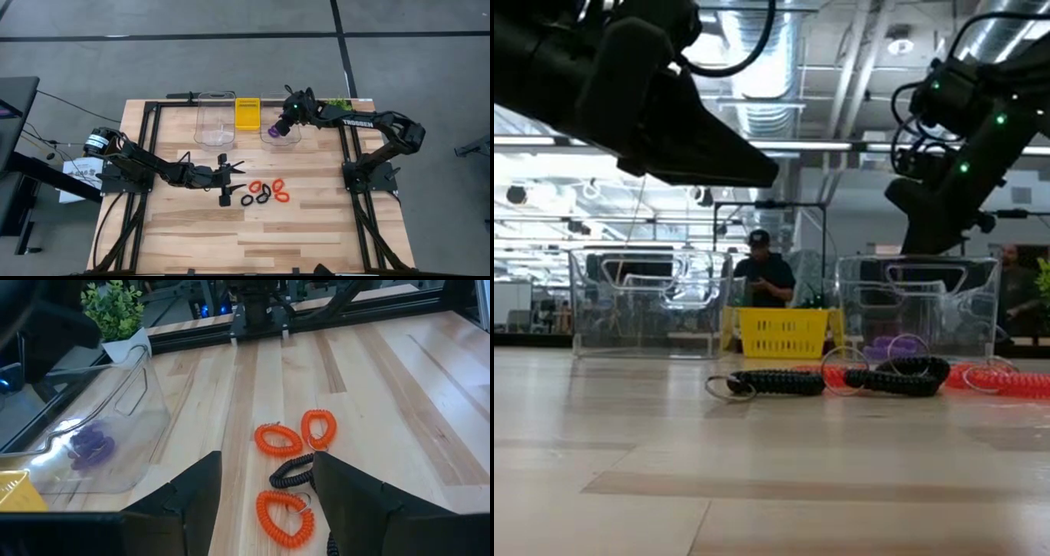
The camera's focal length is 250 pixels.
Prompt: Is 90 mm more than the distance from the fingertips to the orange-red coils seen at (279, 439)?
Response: no

